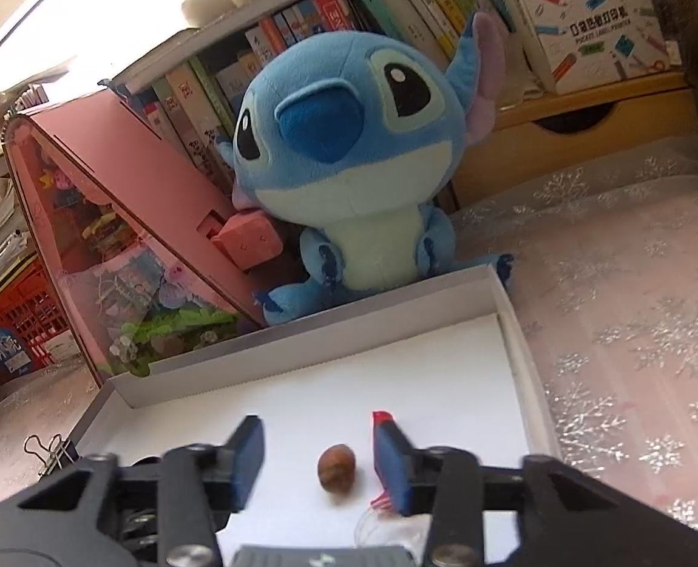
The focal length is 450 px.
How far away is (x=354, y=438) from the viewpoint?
217 mm

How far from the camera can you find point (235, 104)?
0.389 m

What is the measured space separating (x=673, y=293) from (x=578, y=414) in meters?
0.100

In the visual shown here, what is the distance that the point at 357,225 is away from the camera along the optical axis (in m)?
0.264

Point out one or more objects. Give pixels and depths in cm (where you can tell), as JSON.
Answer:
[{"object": "red charms", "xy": [381, 417]}, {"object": "nut", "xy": [337, 466], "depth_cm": 19.0}, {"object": "shallow white box lid", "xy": [505, 320]}]

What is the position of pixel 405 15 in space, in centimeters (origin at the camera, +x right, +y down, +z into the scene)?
(5.2, -23.5, 34.5)

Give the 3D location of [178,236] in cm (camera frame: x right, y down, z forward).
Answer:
(-11.6, -3.3, 29.3)

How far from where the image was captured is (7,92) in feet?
1.183

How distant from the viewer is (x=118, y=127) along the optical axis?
0.984 feet

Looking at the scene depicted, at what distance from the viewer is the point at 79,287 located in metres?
0.309

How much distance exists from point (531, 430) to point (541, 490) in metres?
0.114

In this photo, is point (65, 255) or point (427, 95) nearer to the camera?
point (427, 95)

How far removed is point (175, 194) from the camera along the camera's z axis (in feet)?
1.031

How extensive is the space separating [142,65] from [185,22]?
0.060 metres

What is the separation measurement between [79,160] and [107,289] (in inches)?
4.40

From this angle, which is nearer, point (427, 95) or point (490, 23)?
point (427, 95)

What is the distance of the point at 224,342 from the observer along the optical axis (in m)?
0.289

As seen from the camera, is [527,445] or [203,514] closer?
[203,514]
